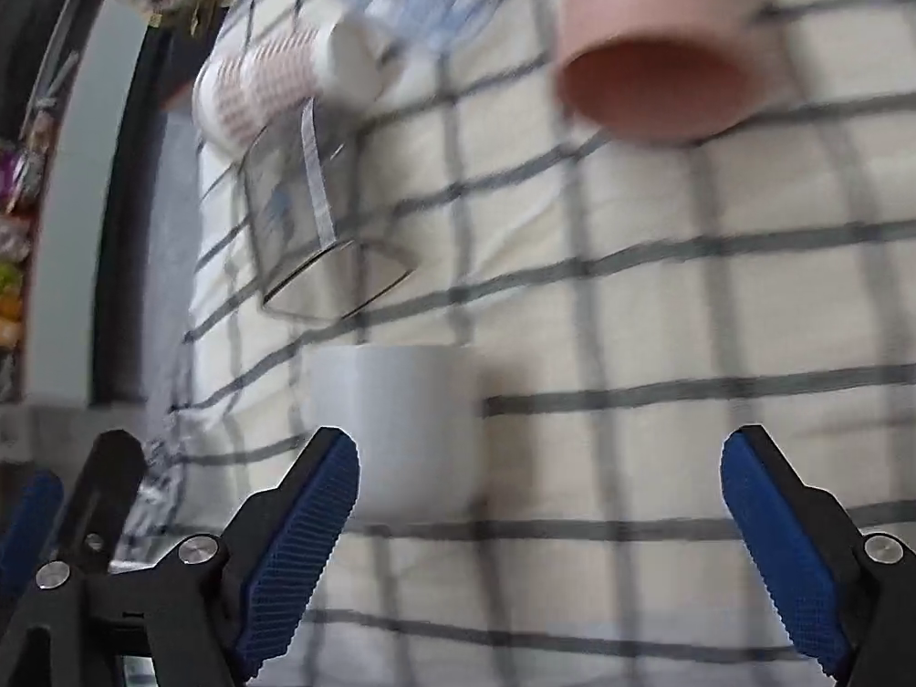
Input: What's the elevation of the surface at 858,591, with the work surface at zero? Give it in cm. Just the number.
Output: 11.6
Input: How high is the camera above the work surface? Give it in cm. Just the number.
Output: 20.0
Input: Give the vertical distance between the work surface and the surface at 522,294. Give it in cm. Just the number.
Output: 0.0
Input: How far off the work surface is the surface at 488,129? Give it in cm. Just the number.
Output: 0.0
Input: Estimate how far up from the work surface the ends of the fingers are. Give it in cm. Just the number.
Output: 7.9
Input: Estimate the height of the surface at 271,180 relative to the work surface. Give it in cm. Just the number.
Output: 5.2
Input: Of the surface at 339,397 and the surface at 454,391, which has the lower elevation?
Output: surface at 454,391
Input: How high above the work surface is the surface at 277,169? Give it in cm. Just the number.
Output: 5.2
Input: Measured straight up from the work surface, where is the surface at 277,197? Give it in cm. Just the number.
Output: 5.2
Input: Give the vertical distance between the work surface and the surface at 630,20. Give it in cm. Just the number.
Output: 6.8
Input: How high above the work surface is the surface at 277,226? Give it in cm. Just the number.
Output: 5.3
